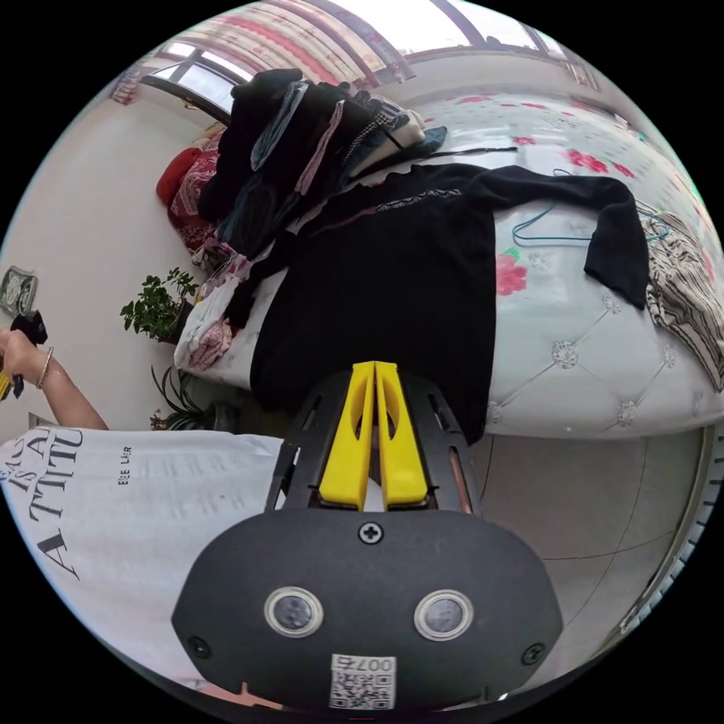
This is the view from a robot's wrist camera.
I'd like to know the distance between the surface at (x=352, y=305) and the surface at (x=262, y=223). In inches, please. Tell me briefly. I get 28 inches.
How long would a straight line from the surface at (x=369, y=228) to the surface at (x=523, y=512) be in inches? Tell me briefly. Roughly 49 inches.
What's the range from the camera to the surface at (x=352, y=305) in inches? Tell me briefly. It's about 15 inches away.
nearer the camera? the surface at (x=486, y=236) or the surface at (x=369, y=228)
Tell me briefly. The surface at (x=486, y=236), I think.
Seen from the camera, which is farther off, the surface at (x=437, y=354) or the surface at (x=262, y=223)? Tell me briefly. The surface at (x=262, y=223) is further.
